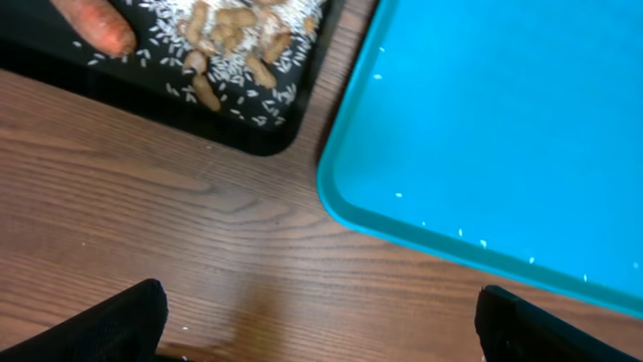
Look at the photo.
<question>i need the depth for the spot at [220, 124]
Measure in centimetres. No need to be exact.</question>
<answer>25 centimetres.</answer>
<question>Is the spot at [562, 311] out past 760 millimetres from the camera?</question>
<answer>No.</answer>
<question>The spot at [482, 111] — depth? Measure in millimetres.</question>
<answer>258 millimetres.</answer>
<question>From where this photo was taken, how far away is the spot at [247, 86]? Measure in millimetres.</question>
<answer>244 millimetres.</answer>
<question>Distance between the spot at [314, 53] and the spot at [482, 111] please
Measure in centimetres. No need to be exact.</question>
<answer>14 centimetres.</answer>
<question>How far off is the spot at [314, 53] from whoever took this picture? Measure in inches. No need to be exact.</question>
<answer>9 inches.</answer>
